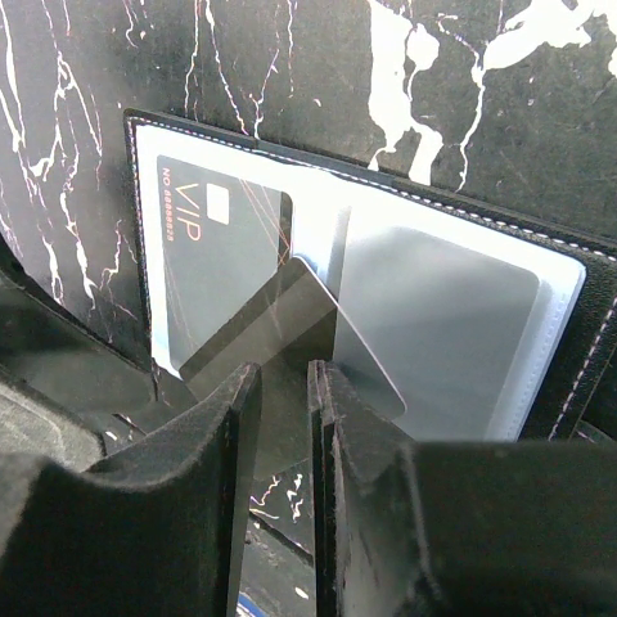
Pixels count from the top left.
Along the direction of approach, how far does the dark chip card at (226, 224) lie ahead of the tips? It's 3.6 cm.
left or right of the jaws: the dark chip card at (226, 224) Left, I think.
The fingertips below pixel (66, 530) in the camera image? No.
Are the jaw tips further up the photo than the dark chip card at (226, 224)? No.
